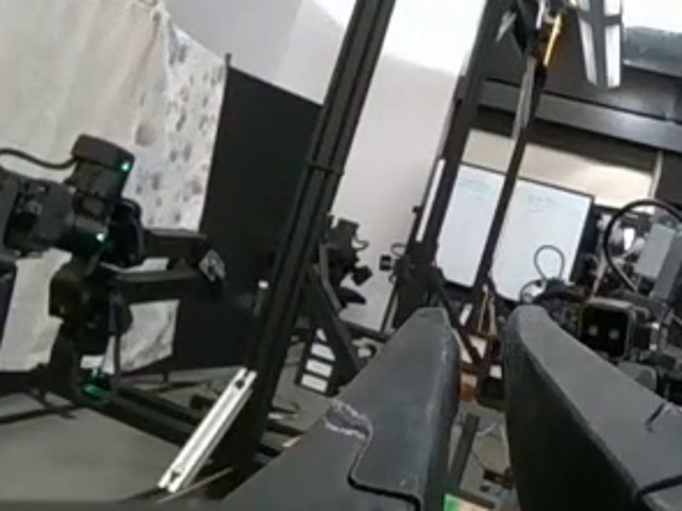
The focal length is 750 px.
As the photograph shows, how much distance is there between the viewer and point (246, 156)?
248.5cm

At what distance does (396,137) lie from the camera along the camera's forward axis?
3.39 metres

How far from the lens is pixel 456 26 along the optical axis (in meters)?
3.37

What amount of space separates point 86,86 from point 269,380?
113.8 cm

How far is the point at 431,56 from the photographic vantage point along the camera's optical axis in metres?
3.38

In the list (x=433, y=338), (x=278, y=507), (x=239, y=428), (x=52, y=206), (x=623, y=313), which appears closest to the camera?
(x=278, y=507)

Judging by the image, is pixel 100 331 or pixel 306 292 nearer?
pixel 306 292

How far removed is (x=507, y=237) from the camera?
10.521ft

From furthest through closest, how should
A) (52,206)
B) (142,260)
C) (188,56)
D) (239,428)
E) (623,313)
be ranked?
(188,56)
(142,260)
(239,428)
(52,206)
(623,313)

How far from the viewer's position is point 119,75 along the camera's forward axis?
1794mm

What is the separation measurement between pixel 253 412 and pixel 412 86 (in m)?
2.76

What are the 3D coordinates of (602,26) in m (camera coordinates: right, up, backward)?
(1.269, 1.110, -3.494)

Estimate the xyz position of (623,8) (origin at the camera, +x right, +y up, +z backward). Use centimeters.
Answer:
(137.6, 120.5, -349.4)

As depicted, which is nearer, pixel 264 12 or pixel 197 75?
pixel 197 75

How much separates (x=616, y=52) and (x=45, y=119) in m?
2.96

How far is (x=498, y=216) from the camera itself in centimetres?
309.3

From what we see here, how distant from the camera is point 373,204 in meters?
3.39

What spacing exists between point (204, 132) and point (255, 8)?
1.55m

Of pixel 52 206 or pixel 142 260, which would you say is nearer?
pixel 52 206

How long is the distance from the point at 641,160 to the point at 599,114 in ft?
1.09

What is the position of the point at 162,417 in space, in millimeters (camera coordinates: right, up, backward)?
(-203, -187, -910)

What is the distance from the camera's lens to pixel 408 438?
0.07 meters

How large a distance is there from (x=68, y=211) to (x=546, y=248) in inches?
104.93
